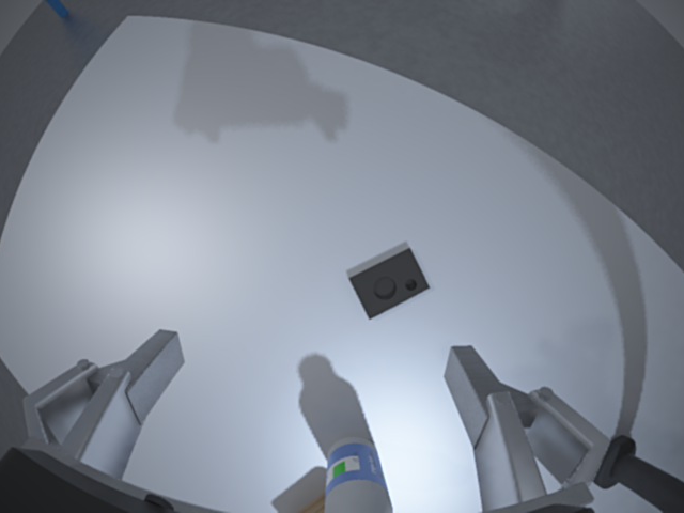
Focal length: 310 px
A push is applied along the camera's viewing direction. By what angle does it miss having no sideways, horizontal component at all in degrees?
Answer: about 7°
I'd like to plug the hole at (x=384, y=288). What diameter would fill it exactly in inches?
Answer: about 0.9 in
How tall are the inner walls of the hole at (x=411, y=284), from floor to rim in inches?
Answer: about 0.3 in
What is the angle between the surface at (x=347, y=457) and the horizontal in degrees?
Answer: about 90°
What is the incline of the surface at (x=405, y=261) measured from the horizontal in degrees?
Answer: about 0°
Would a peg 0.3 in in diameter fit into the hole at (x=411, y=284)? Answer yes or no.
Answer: yes
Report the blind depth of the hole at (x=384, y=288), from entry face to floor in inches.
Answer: about 0.2 in
